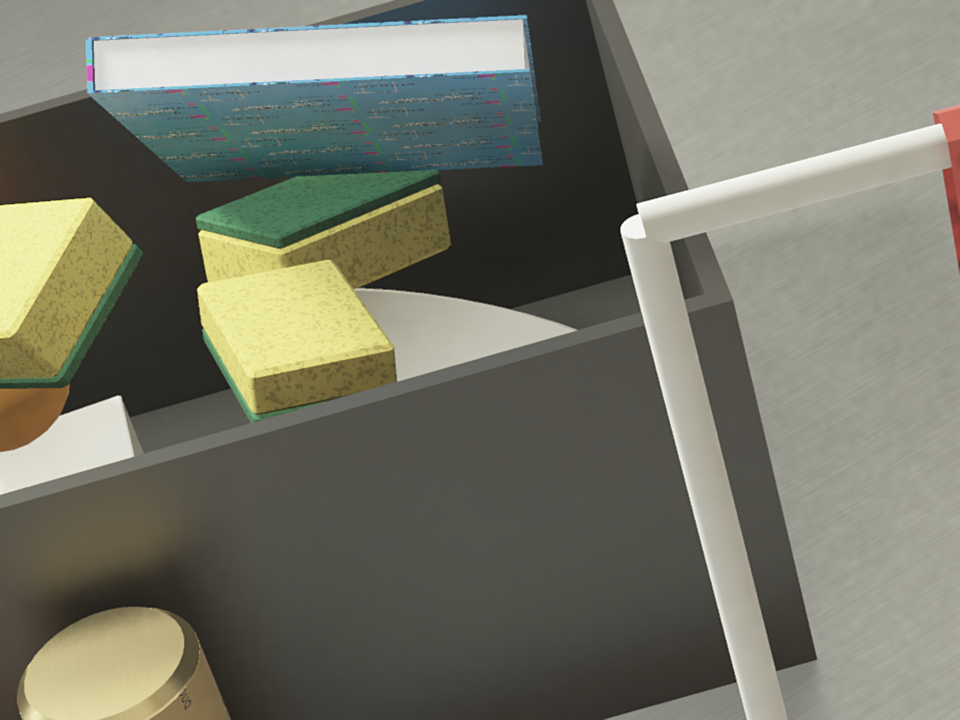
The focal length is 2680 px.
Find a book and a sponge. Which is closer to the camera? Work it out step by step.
Book: pixel (325, 97), depth ≈ 96.2 cm
Sponge: pixel (329, 226), depth ≈ 111.4 cm
Compare the depths: 96.2 < 111.4
Answer: book
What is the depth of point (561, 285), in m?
1.261
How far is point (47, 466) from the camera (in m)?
1.145
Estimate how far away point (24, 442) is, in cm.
114.4
